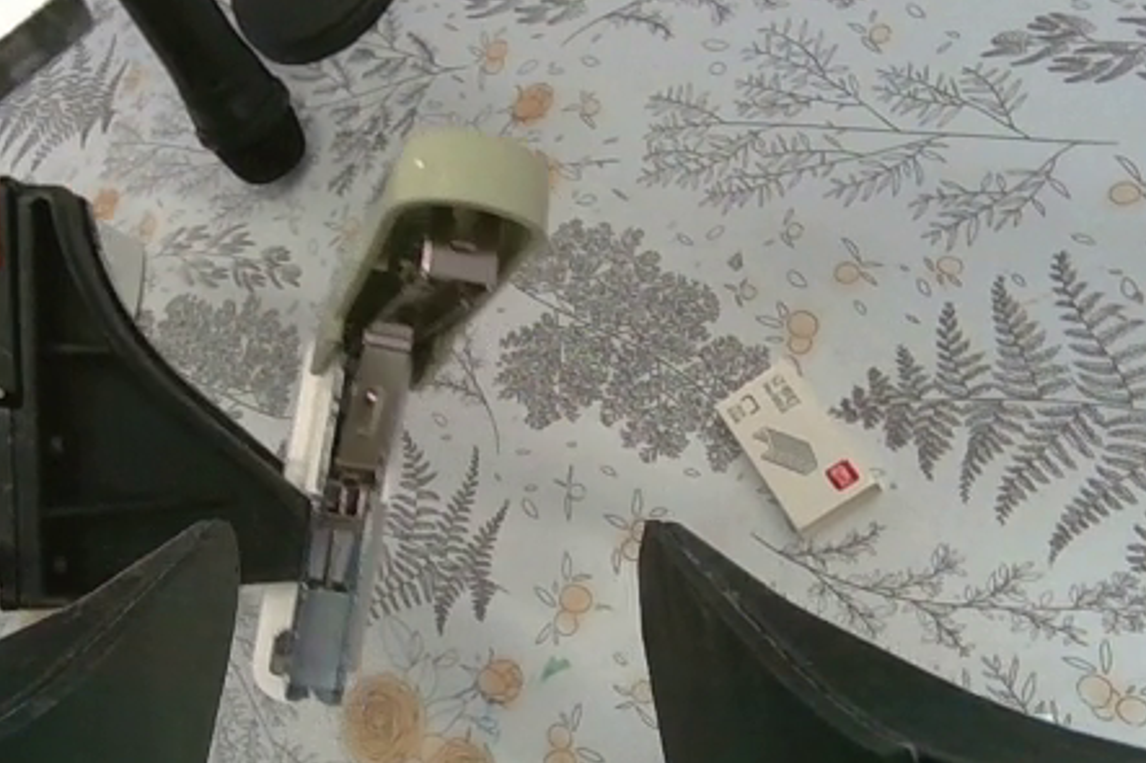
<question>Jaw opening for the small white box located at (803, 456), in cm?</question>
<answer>3.1 centimetres</answer>
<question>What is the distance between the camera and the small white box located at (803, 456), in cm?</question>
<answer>34.3 centimetres</answer>
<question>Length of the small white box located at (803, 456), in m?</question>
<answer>0.053 metres</answer>
